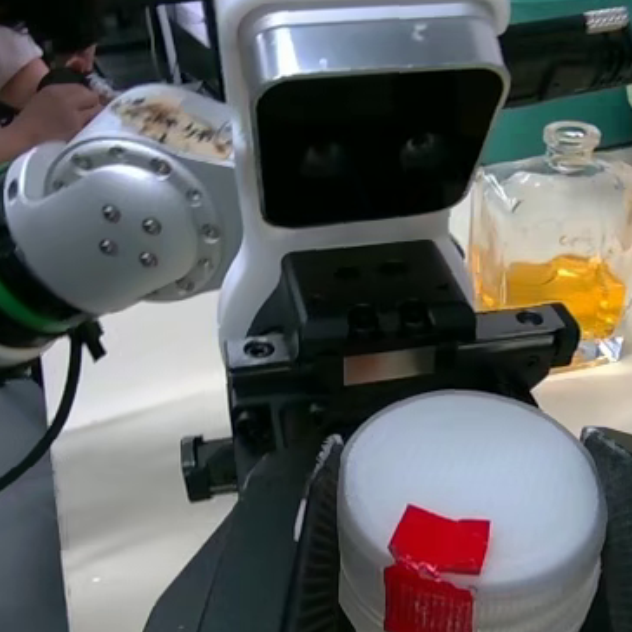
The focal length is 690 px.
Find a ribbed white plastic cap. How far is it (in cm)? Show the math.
Location: (459, 455)
Edges: (338, 524), (599, 546)
Size in pixels = √((599 - 338)² + (546 - 524)²) = 262 px
Actual size ≈ 3.2 cm
Depth = focal length × actual size / size in pixels = 690 × 3.2 / 262 = 8.4 cm
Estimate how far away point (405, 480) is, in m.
0.088
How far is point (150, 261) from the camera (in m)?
0.213
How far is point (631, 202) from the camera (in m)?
0.370
